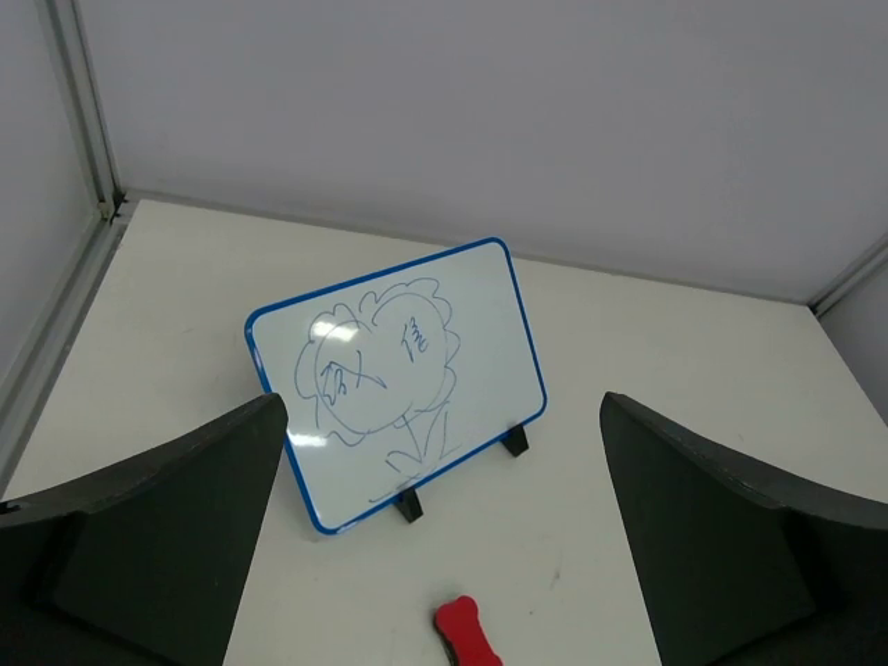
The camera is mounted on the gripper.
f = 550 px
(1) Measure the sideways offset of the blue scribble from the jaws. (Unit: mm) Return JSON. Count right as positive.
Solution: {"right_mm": -69}
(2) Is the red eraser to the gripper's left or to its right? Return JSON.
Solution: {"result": "right"}
